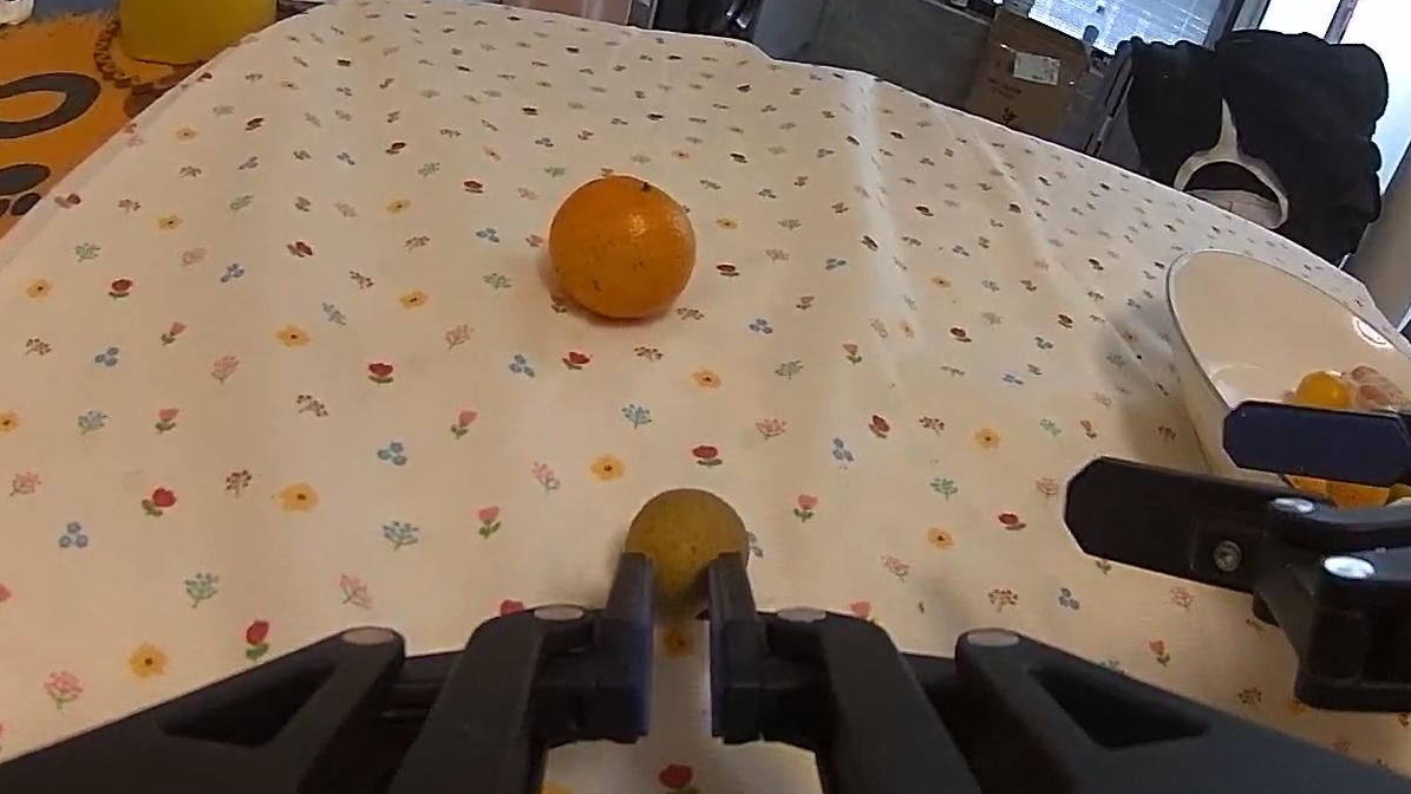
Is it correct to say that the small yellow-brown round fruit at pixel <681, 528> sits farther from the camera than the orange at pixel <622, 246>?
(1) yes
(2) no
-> (2) no
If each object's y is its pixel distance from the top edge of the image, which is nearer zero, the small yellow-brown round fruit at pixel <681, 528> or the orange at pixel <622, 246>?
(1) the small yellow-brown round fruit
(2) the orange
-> (2) the orange
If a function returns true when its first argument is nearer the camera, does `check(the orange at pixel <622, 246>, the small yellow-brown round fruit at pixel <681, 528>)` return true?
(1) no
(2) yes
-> (1) no
